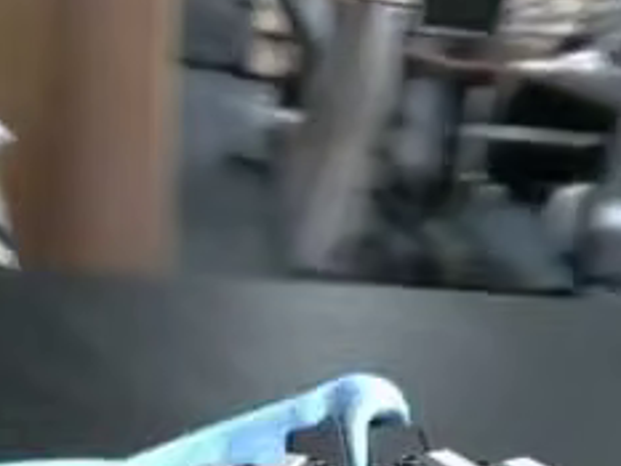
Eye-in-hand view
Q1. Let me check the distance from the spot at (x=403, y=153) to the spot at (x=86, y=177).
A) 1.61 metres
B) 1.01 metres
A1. B

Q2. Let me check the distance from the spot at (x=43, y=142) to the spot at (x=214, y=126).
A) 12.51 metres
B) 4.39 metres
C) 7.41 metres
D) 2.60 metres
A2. D

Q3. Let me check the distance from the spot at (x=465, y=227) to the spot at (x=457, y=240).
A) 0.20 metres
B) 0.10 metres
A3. A

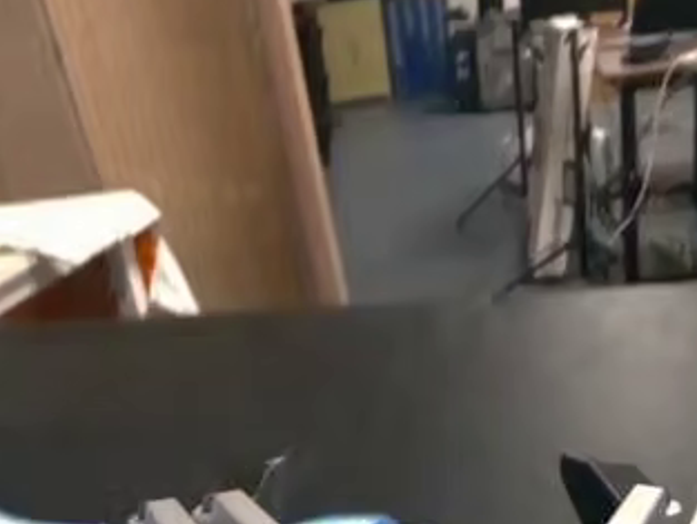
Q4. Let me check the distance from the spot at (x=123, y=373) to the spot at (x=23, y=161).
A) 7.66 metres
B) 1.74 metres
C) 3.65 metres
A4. B

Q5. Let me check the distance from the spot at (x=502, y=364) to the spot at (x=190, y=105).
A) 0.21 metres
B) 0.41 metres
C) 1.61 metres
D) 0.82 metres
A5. C

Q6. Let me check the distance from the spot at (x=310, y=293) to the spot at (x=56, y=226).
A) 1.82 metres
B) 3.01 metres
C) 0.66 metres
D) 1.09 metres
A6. D

